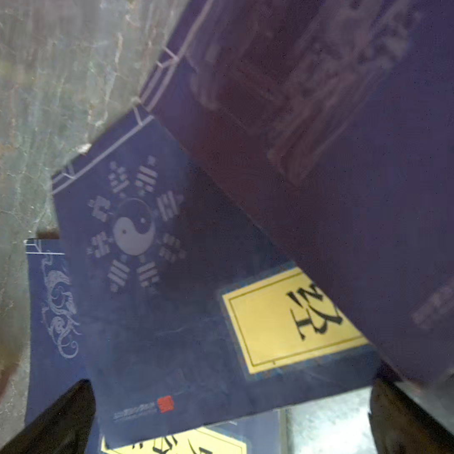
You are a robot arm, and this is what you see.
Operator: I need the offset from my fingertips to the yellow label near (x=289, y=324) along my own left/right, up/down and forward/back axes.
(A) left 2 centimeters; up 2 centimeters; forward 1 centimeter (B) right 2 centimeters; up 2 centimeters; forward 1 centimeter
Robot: (B) right 2 centimeters; up 2 centimeters; forward 1 centimeter
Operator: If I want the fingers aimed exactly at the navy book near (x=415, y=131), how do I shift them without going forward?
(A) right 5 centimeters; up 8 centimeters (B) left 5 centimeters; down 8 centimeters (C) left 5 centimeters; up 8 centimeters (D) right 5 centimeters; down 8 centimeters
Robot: (A) right 5 centimeters; up 8 centimeters
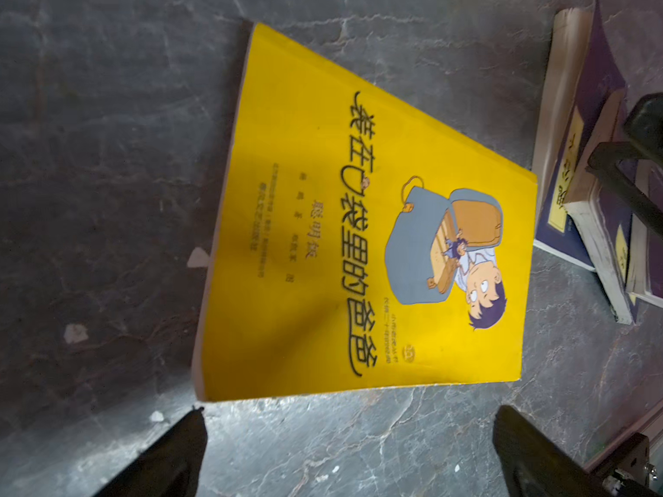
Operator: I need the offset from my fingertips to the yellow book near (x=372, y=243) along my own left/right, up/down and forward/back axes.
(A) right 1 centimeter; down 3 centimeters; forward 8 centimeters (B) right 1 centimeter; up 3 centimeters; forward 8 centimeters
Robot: (B) right 1 centimeter; up 3 centimeters; forward 8 centimeters
